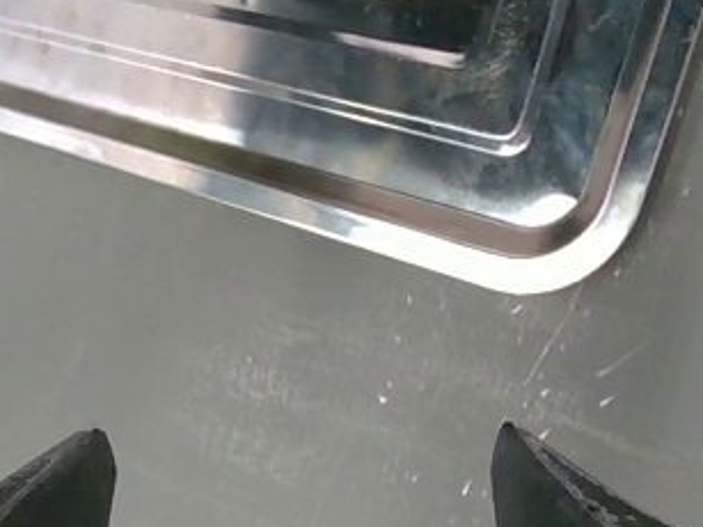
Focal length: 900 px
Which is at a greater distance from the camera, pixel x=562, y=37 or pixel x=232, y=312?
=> pixel x=232, y=312
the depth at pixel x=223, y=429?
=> 34.1 cm
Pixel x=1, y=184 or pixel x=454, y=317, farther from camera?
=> pixel x=1, y=184
